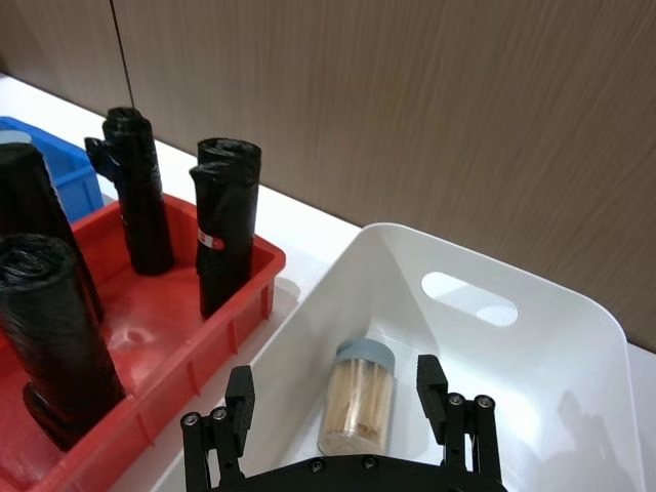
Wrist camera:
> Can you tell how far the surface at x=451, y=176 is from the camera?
It's about 41.8 centimeters away.
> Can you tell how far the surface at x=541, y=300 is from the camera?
It's about 30.1 centimeters away.
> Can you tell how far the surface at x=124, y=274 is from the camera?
It's about 40.4 centimeters away.
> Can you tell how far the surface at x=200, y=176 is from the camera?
It's about 28.7 centimeters away.
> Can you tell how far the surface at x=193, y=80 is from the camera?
It's about 52.8 centimeters away.
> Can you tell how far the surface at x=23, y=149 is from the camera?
It's about 25.9 centimeters away.
